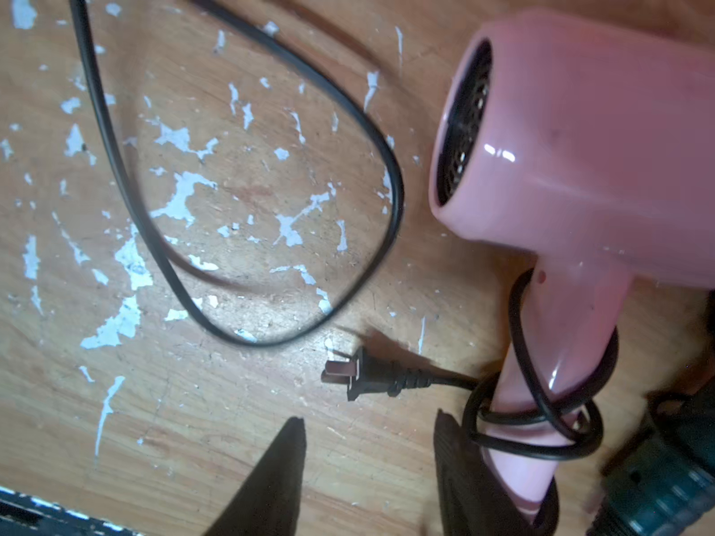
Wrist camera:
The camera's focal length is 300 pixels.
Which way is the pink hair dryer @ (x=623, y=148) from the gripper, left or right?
Right.
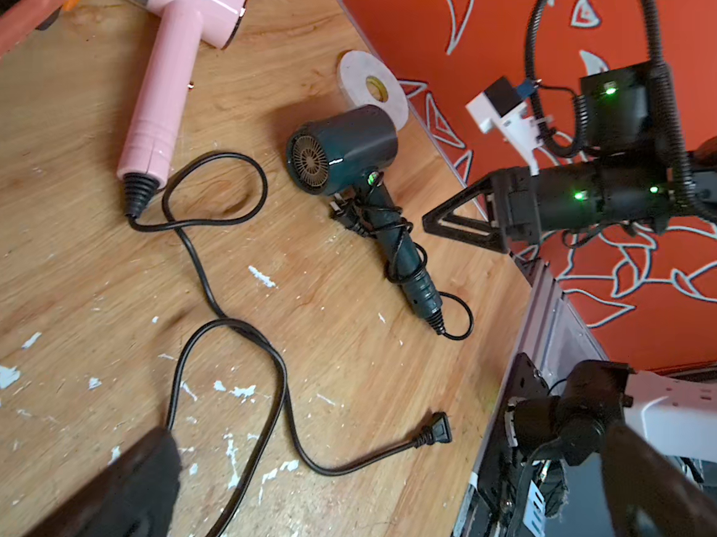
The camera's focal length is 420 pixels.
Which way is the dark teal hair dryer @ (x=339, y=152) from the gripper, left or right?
Left.
